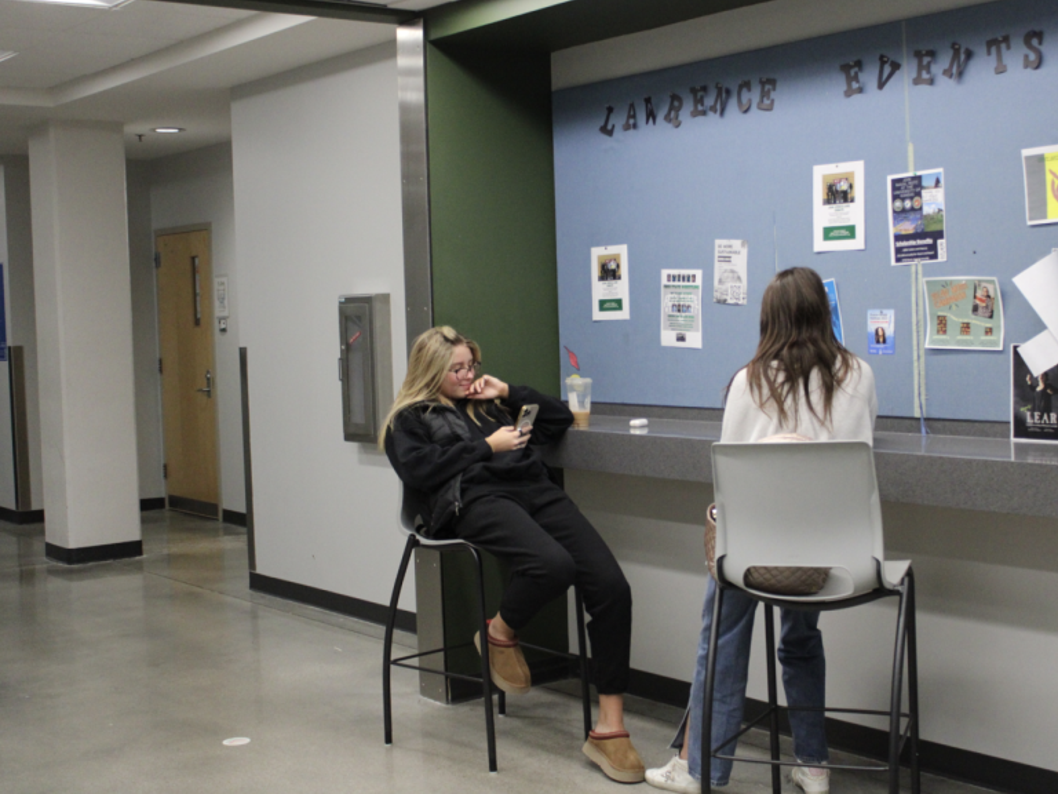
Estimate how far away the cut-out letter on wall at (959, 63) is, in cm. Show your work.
Edge pixels: (962, 45), (951, 79)
Physical size ≈ 9.8 cm
Apparent size = √((962 − 951)² + (79 − 45)²) = 36 px
Focal length ≈ 1140 px
Distance = focal length × physical size ÷ apparent size = 1140 × 9.8 ÷ 36 = 310.3 cm
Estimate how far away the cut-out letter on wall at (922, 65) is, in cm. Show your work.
Edge pixels: (925, 49), (923, 85)
Physical size ≈ 10.1 cm
Apparent size = √((925 − 923)² + (85 − 49)²) = 36 px
Distance = focal length × physical size ÷ apparent size = 1140 × 10.1 ÷ 36 = 319.8 cm
